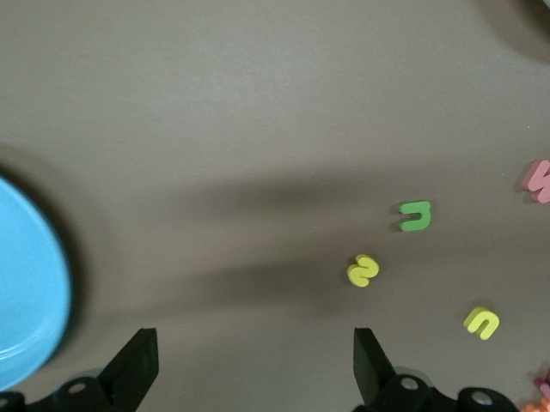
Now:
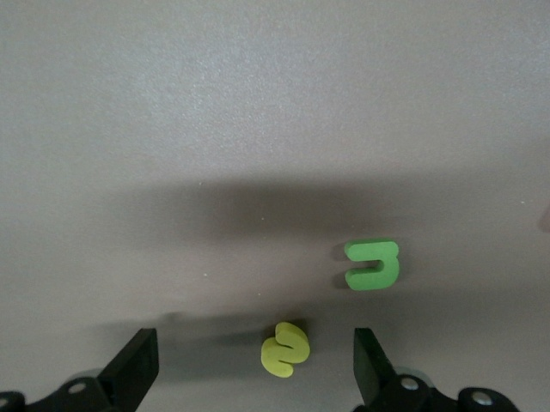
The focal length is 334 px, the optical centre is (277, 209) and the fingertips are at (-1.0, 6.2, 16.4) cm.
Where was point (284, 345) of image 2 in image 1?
[363, 266]
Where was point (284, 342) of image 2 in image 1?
[362, 264]
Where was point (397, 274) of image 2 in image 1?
[430, 220]
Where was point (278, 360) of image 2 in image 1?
[358, 276]
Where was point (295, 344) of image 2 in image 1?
[369, 265]
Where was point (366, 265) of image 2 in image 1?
[411, 216]
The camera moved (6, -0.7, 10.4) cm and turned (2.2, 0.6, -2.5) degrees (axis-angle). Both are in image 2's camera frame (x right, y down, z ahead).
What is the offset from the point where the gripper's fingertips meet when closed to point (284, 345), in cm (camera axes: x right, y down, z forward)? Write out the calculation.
Same point in image 1: (363, 266)
Lens distortion: small
Corrected for the turn = (363, 266) rotated by (-2.2, -0.6, 2.5) degrees = (357, 283)
Disparity in x = 357 - 284 = 73 px
Pixels from centre = 357 - 277 = 80 px
Depth = (focal length * move right - pixels from centre * move ahead) / disparity = (334 * 6 - 80 * 10.4) / 73 = (2004 - 832) / 73 = 1172 / 73 = 16.1 cm
Right of the camera = (x - centre x) * depth / focal length = (284 - 277) * 16.1 / 334 = 0.3 cm
Down from the camera = (y - centre y) * depth / focal length = (345 - 209) * 16.1 / 334 = 6.6 cm
Offset = (right, down, depth) - fingertips = (0.3, 6.6, 16.1) - (-1.0, 6.2, 16.4) = (1.3, 0.4, -0.3) cm
Would closing now pinch that exact spot? yes
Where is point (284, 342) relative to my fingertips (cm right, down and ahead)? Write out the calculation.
Same point in image 1: (362, 264)
Lens distortion: small
Corrected for the turn = (362, 264) rotated by (-2.2, -0.6, 2.5) degrees = (356, 281)
Disparity in x = 356 - 284 = 72 px
Pixels from centre = 356 - 277 = 79 px
Depth = (focal length * move right - pixels from centre * move ahead) / disparity = (334 * 6 - 79 * 10.4) / 72 = (2004 - 821.6) / 72 = 1182.4 / 72 = 16.4 cm
Right of the camera = (x - centre x) * depth / focal length = (284 - 277) * 16.4 / 334 = 0.3 cm
Down from the camera = (y - centre y) * depth / focal length = (342 - 209) * 16.4 / 334 = 6.5 cm
Offset = (right, down, depth) - fingertips = (0.3, 6.5, 16.4) - (-1.0, 6.2, 16.4) = (1.3, 0.3, 0.0) cm
Would closing now pinch that exact spot? yes
